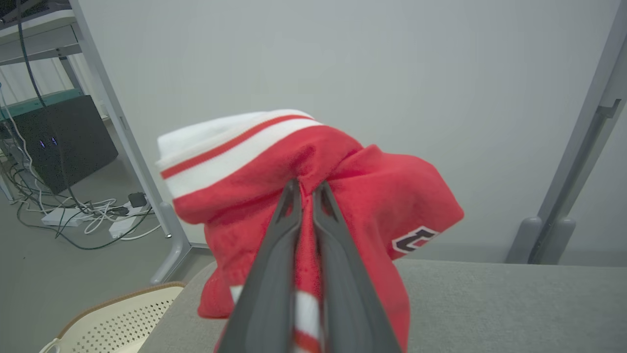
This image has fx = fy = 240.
What depth does the camera see the grey padded table located at [489, 304] at? Reply in plain English.

The grey padded table located at [489, 304] is at a depth of 248mm.

Along the viewing direction, how far away is the point at [94, 178]? Reply in plain English.

The point at [94, 178] is at a depth of 1414mm.

Estimate the distance between the camera and the grey frame leg located at [162, 215]. Reply in plain English.

From the lens, the grey frame leg located at [162, 215] is about 750mm away.

I need to know: is the point at [568, 299] over 120mm from the camera?

Yes

Does the cream perforated basket located at [113, 318] or the point at [471, 115] sit farther from the camera? Reply in plain English.

For the cream perforated basket located at [113, 318] versus the point at [471, 115], the deeper object is the cream perforated basket located at [113, 318].

Is the camera more than 200mm away from the point at [529, 142]?

Yes

Can you measure the cream perforated basket located at [113, 318] to the grey frame leg located at [162, 215]? Reply in plain English.

The distance from the cream perforated basket located at [113, 318] to the grey frame leg located at [162, 215] is 298mm.

